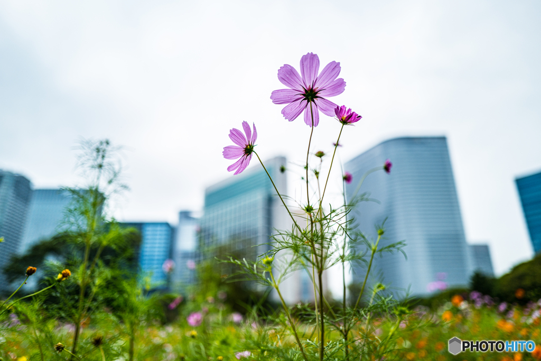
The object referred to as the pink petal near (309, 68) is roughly 3.4 cm long.
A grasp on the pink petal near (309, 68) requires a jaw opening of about 1.7 cm.
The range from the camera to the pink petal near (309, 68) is 30.6 cm.
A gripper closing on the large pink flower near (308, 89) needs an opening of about 7.1 cm.
